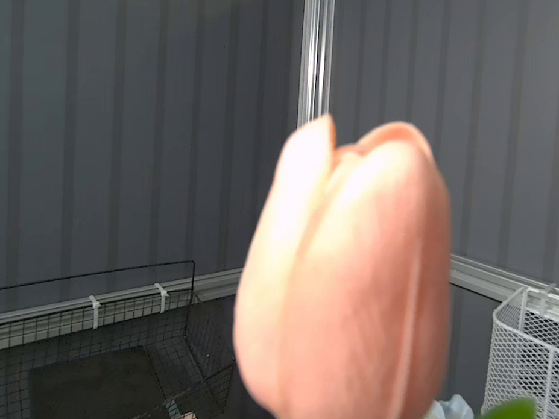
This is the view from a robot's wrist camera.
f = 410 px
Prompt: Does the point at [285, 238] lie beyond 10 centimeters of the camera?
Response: Nope

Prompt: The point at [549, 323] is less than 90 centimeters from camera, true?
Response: Yep

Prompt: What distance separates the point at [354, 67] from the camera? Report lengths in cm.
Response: ~69.1 centimeters

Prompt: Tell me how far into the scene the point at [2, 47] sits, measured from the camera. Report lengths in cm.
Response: ~50.8 centimeters

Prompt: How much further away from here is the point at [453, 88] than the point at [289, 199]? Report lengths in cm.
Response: ~46.8 centimeters

